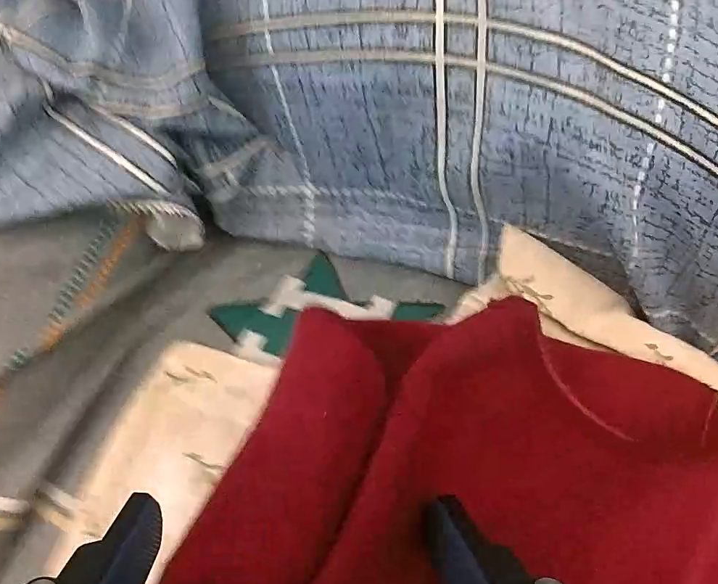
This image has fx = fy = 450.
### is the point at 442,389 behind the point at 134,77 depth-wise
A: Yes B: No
B

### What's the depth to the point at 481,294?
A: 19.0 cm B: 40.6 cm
A

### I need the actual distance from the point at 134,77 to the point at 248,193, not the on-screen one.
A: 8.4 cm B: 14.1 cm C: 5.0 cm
A

